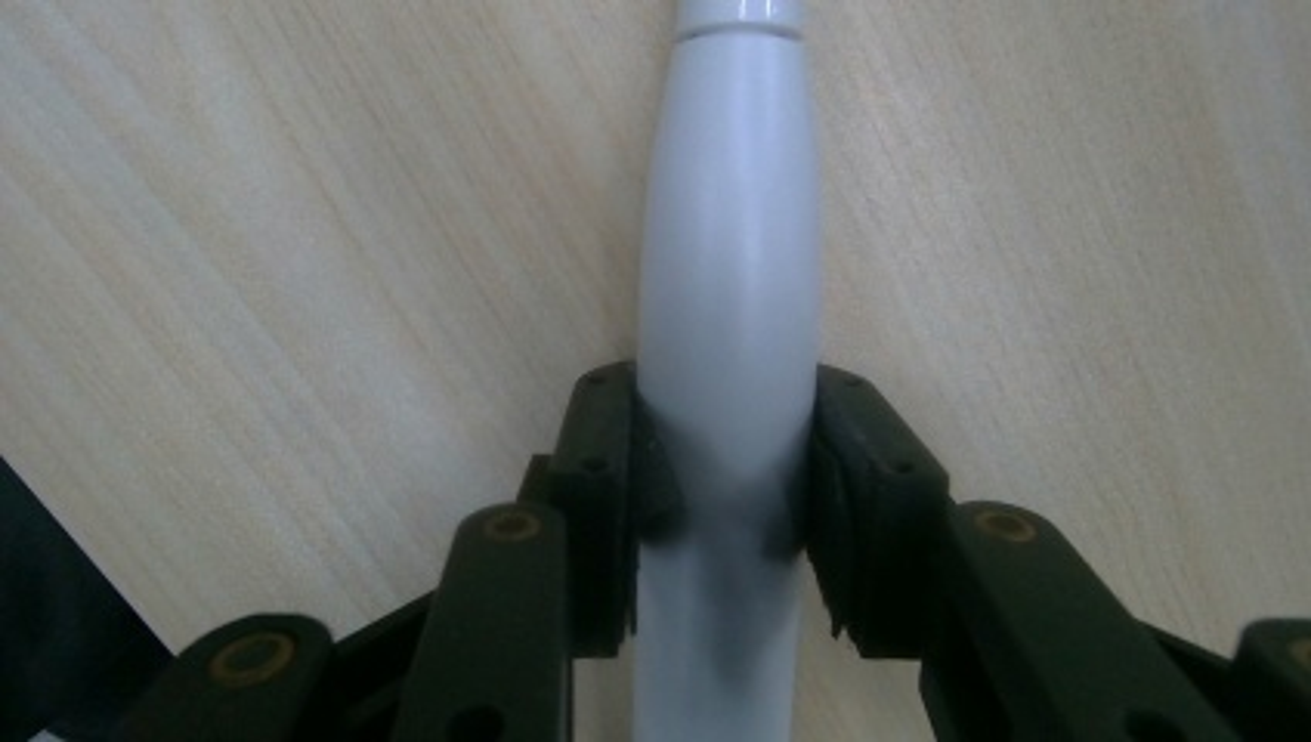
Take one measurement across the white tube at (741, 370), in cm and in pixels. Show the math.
Real size ≈ 2.3 cm
Endpoints: (638, 370), (814, 371)
Size in the image = sqrt((814 - 638)^2 + (371 - 370)^2) = 176 px
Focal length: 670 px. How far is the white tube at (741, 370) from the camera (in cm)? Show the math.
Depth = focal length * real size / size in the image = 670 * 2.3 / 176 = 8.8 cm
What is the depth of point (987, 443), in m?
0.116
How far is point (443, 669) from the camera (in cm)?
5.2
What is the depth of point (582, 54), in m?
0.097
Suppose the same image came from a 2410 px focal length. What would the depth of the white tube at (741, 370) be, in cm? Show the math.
Depth = focal length * real size / size in the image = 2410 * 2.3 / 176 = 31.5 cm
